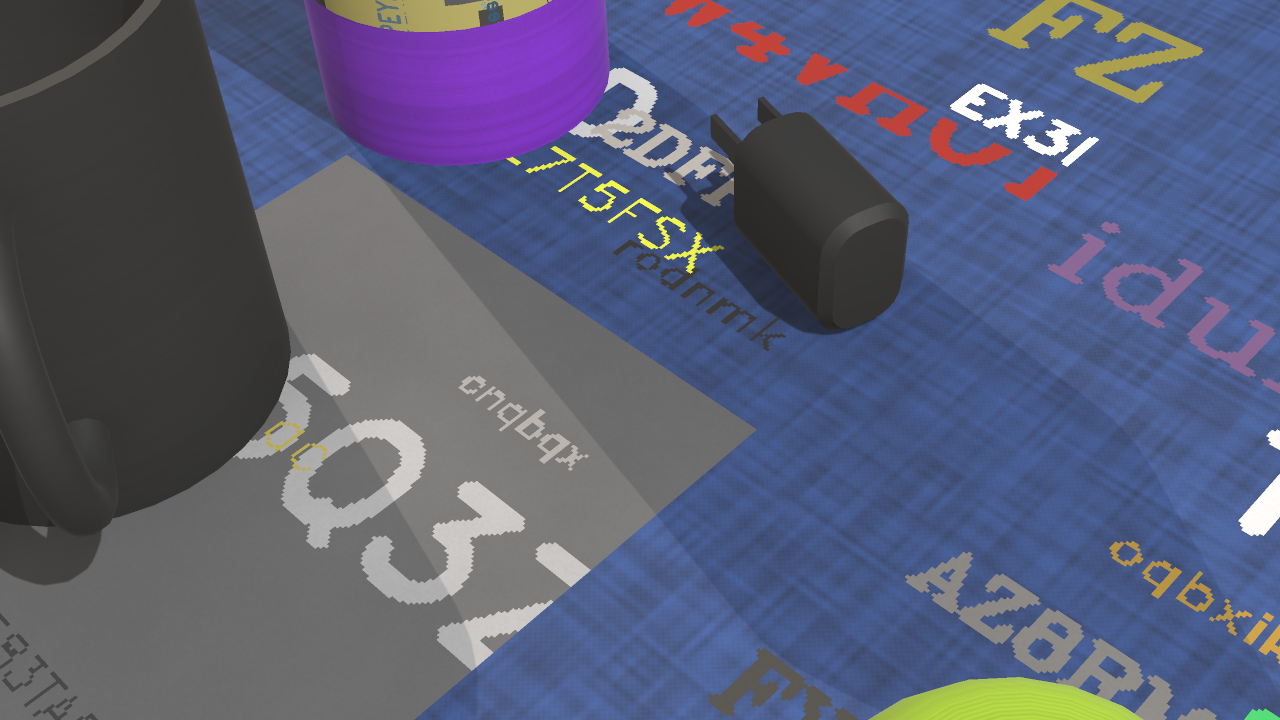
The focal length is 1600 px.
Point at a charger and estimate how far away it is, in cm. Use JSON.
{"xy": [816, 216], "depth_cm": 33.5}
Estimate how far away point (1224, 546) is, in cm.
31.0
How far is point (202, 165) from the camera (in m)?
0.30
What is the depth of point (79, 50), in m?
0.34
